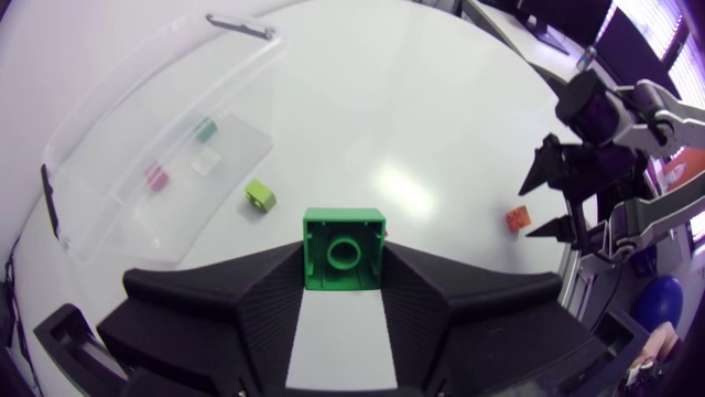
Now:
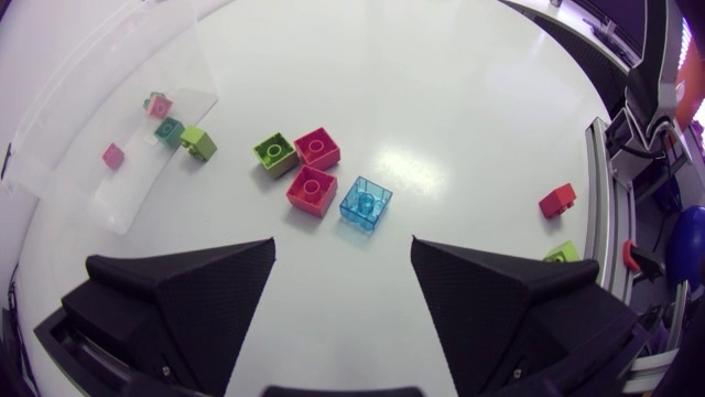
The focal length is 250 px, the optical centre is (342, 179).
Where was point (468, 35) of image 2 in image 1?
[498, 115]
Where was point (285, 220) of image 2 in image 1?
hidden
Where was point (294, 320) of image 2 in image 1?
[337, 350]
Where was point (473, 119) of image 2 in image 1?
[484, 211]
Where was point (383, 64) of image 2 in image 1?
[425, 143]
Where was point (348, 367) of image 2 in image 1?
[368, 382]
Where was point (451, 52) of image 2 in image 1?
[481, 135]
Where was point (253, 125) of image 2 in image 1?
[311, 185]
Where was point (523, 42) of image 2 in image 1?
[543, 124]
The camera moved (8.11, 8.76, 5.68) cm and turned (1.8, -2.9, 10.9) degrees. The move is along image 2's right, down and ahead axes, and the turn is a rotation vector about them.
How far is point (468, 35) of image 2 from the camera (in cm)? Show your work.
Match in image 1: (498, 115)
Lens distortion: too large to triangulate
Depth by eye: about 37.0 cm
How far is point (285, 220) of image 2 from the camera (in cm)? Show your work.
Match in image 1: hidden, so can't triangulate
Depth by eye: about 21.4 cm
